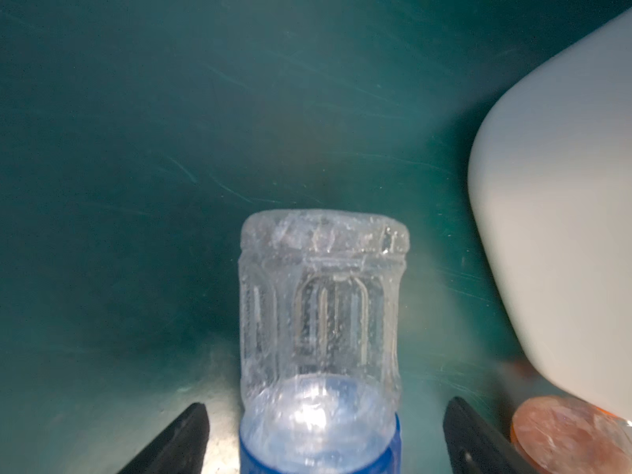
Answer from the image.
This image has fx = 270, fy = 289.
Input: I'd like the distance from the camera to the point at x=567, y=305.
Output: about 12.7 cm
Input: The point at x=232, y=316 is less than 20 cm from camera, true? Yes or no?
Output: yes
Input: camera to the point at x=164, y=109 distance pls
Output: about 11.9 cm
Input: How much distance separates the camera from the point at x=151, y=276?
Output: about 11.7 cm
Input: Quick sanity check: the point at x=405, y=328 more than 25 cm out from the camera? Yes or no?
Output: no
